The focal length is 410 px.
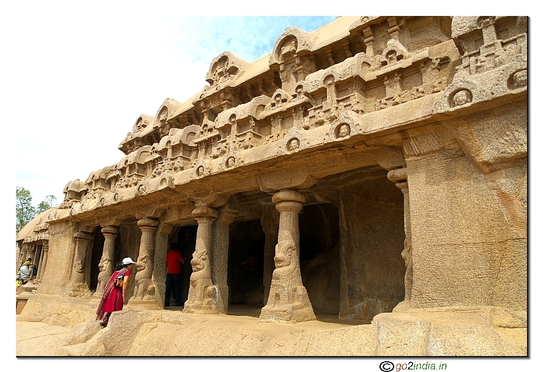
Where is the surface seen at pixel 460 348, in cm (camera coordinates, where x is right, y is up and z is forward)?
(148, -128, 324)

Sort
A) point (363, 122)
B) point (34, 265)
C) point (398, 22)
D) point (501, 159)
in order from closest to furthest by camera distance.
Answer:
point (501, 159) < point (363, 122) < point (398, 22) < point (34, 265)

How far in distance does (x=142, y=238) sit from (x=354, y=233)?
4.54 metres

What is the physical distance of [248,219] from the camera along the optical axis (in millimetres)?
9273

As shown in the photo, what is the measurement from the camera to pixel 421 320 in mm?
3596

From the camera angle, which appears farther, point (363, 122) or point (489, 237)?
point (363, 122)

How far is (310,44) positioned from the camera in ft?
23.7

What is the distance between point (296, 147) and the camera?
17.7ft

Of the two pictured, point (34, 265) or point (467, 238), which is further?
point (34, 265)

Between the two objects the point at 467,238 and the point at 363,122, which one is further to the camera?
the point at 363,122

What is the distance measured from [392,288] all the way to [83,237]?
26.2 ft

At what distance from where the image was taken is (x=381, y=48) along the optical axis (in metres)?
6.42

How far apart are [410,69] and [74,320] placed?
8.03 meters

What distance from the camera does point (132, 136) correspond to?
11.5m

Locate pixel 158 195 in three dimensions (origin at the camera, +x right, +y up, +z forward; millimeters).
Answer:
(-2182, -185, 8008)

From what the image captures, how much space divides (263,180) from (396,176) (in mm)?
2069

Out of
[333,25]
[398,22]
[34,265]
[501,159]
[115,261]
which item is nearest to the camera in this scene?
[501,159]

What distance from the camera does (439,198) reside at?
4332 mm

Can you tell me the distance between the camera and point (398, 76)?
5.22 meters

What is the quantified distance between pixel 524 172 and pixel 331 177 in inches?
119

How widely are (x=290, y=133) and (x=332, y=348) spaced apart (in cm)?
276

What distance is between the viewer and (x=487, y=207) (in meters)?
4.02

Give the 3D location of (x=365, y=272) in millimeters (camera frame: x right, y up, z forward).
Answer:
(1533, -1413, 6730)
